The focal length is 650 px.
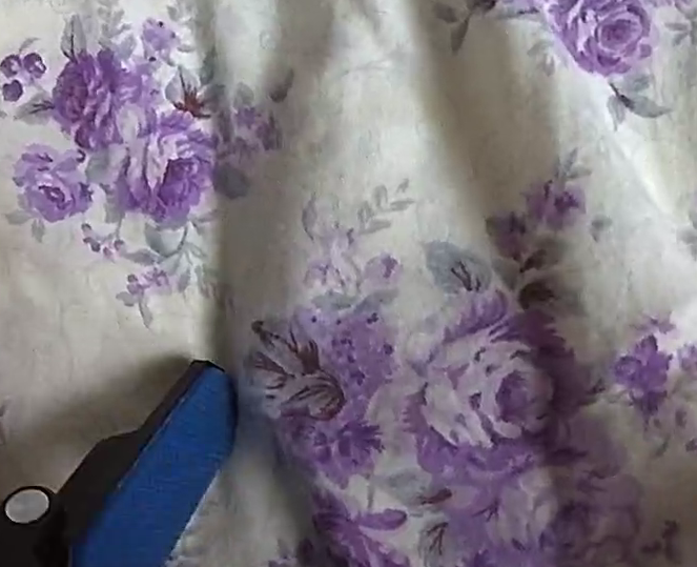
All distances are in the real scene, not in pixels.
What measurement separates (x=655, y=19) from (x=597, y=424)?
0.076 metres

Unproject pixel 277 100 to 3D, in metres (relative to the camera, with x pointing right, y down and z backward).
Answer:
(-0.014, -0.033, -0.115)

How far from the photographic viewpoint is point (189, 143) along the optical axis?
11.8 cm

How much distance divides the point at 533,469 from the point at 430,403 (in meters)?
0.020

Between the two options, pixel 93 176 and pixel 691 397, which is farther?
pixel 93 176

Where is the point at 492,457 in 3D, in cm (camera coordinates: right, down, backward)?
(2.2, 2.9, -10.1)

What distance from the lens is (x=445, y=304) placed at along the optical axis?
10.5 cm

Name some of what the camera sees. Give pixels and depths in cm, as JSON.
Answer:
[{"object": "floral bedspread", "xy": [402, 26], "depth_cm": 11.1}]

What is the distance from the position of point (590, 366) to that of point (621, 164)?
3.5cm

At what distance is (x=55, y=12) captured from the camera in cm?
12.1

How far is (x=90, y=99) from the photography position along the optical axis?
11.9 centimetres

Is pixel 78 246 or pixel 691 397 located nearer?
pixel 691 397

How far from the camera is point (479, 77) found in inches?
4.21

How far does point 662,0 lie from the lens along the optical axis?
105 millimetres

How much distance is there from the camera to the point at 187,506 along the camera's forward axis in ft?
0.318

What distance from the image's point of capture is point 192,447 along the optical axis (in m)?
0.100

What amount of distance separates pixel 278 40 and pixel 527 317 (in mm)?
68
